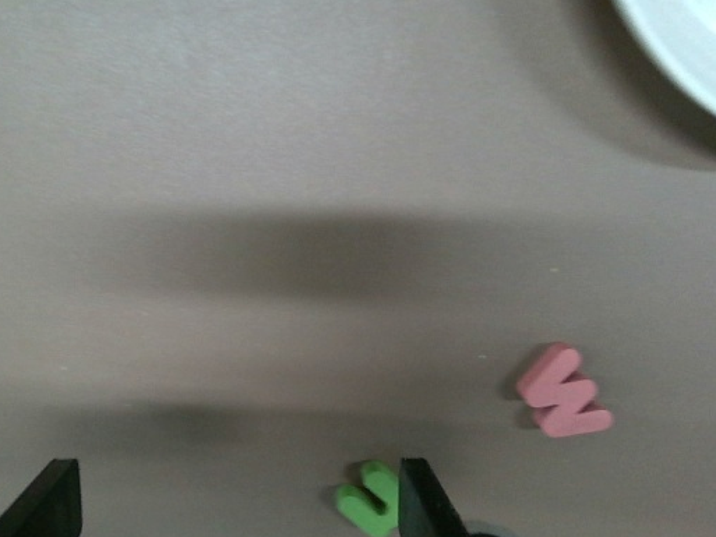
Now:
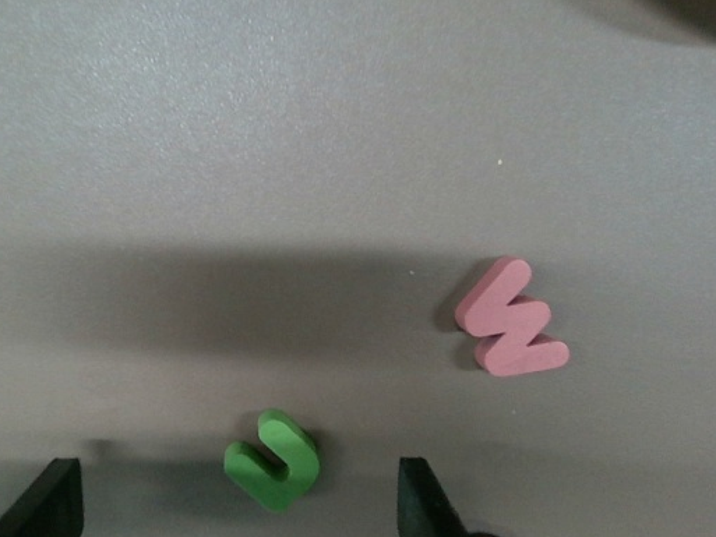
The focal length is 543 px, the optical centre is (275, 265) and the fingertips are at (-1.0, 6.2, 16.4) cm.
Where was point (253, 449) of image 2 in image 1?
[358, 491]
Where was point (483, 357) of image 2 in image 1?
[540, 422]
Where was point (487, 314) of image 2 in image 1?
[544, 390]
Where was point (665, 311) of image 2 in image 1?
[694, 386]
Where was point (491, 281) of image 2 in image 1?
[548, 364]
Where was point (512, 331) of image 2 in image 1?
[565, 403]
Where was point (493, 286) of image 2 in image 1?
[549, 369]
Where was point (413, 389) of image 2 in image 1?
[483, 445]
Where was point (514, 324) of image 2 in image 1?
[566, 398]
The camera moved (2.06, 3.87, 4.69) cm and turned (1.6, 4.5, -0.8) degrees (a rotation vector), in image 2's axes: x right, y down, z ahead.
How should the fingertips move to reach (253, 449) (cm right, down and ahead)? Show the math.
In image 1: (358, 491)
Lens distortion: small
Without the rotation = (358, 491) rotated by (-1.6, -4.5, 0.8) degrees = (312, 508)
Parallax in x = 312 - 253 = 59 px
Pixels from centre = 312 - 275 = 37 px
Depth = (focal length * move right - pixels from centre * move ahead) / parallax = (543 * 2.06 - 37 * 4.69) / 59 = (1118.58 - 173.53) / 59 = 945.05 / 59 = 16.0 cm
Right of the camera = (x - centre x) * depth / focal length = (253 - 275) * 16.0 / 543 = -0.6 cm
Down from the camera = (y - centre y) * depth / focal length = (449 - 265) * 16.0 / 543 = 5.4 cm
Offset = (right, down, depth) - fingertips = (-0.6, 5.4, 16.0) - (-1.0, 6.2, 16.4) = (0.4, -0.8, -0.4) cm
Between the fingers? yes
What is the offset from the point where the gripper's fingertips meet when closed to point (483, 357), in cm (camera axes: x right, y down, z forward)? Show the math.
In image 1: (540, 422)
Lens distortion: small
Without the rotation = (540, 422) rotated by (-1.6, -4.5, 0.8) degrees = (489, 436)
Parallax in y = 436 - 357 = 79 px
Pixels from centre = 436 - 265 = 171 px
Depth = (focal length * move down - pixels from centre * move ahead) / parallax = (543 * 3.87 - 171 * 4.69) / 79 = (2101.41 - 801.99) / 79 = 1299.42 / 79 = 16.4 cm
Right of the camera = (x - centre x) * depth / focal length = (483 - 275) * 16.4 / 543 = 6.3 cm
Down from the camera = (y - centre y) * depth / focal length = (357 - 265) * 16.4 / 543 = 2.8 cm
Offset = (right, down, depth) - fingertips = (6.3, 2.8, 16.4) - (-1.0, 6.2, 16.4) = (7.3, -3.4, 0.0) cm
Between the fingers? no
